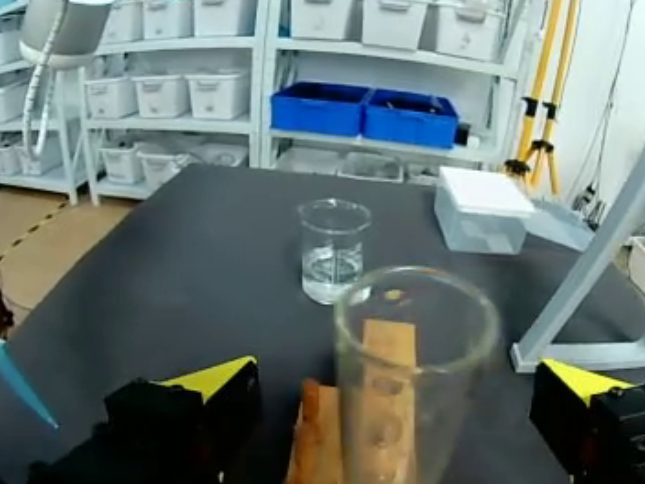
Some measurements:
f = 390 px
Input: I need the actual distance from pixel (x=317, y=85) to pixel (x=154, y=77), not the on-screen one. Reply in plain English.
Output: The estimated distance from pixel (x=154, y=77) to pixel (x=317, y=85) is 91 centimeters.
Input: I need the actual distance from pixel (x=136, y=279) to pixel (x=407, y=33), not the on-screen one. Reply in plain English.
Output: The estimated distance from pixel (x=407, y=33) to pixel (x=136, y=279) is 147 centimeters.
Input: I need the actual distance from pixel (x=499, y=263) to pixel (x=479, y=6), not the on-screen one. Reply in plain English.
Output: The estimated distance from pixel (x=479, y=6) to pixel (x=499, y=263) is 131 centimeters.
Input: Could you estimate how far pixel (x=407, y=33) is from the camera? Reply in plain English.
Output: Seen from the camera, pixel (x=407, y=33) lies at a depth of 141 centimeters.
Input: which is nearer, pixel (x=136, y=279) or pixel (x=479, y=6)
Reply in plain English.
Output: Between pixel (x=136, y=279) and pixel (x=479, y=6), the one that comes first in depth is pixel (x=136, y=279).
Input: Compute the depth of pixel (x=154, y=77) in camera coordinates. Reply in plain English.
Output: Pixel (x=154, y=77) sits 174 centimeters from the camera.
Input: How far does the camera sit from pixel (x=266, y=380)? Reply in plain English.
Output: The z-distance from the camera to pixel (x=266, y=380) is 29 centimeters.
